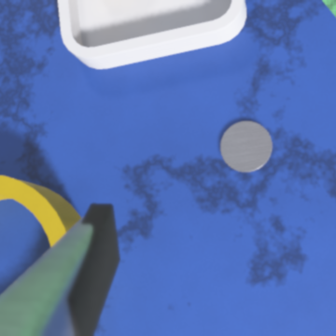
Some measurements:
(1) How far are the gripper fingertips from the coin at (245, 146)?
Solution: About 130 millimetres.
